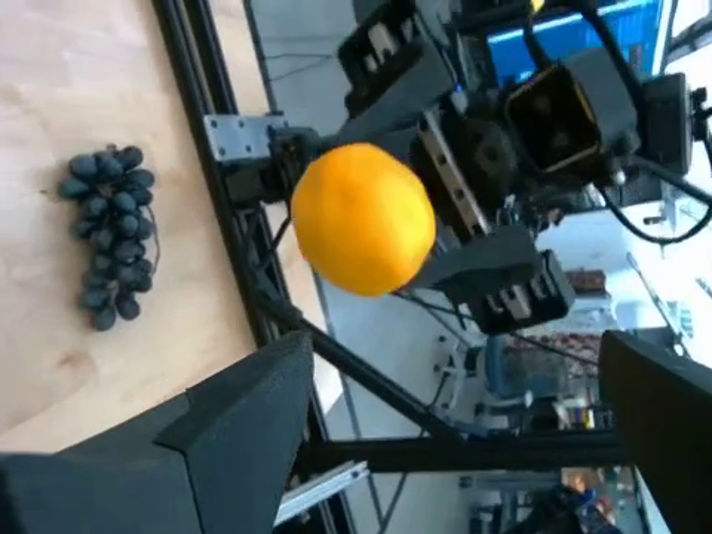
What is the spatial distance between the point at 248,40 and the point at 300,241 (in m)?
0.59

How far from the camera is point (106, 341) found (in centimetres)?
42.5

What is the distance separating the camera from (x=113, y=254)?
0.41 metres

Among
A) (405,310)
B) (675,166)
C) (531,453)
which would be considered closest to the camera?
(675,166)

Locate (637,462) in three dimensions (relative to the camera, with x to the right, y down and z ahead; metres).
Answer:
(0.054, 0.037, 0.086)

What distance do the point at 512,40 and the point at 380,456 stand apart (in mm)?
982

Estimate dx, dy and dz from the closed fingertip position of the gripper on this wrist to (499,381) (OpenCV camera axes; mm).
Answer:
(1308, 1045, 4222)

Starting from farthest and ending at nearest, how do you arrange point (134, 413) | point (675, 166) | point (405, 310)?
point (405, 310)
point (134, 413)
point (675, 166)

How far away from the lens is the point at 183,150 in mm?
541

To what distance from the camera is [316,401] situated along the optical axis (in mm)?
692

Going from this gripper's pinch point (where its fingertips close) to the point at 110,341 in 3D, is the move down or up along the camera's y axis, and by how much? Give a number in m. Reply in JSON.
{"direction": "down", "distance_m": 0.043}

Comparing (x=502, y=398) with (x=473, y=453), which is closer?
(x=473, y=453)

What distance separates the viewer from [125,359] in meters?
0.44

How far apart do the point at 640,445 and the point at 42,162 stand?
0.45m

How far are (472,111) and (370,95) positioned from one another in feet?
0.17

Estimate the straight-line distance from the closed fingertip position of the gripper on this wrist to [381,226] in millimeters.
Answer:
69

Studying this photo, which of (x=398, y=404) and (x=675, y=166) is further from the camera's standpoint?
(x=398, y=404)

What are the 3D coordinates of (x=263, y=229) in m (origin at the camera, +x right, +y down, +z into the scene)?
(-0.114, -0.047, 0.621)

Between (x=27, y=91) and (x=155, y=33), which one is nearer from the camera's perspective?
(x=27, y=91)

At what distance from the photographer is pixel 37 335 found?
1.229 ft

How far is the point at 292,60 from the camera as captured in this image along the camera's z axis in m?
2.68

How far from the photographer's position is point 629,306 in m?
4.65

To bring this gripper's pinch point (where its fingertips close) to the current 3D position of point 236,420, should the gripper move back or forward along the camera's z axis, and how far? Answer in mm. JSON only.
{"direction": "back", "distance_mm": 33}

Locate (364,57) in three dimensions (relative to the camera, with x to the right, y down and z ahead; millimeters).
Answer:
(5, -114, 263)

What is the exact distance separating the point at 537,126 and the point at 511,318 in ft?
0.34

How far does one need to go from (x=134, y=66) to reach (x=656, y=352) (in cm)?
53.6

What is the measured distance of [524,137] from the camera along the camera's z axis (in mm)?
240
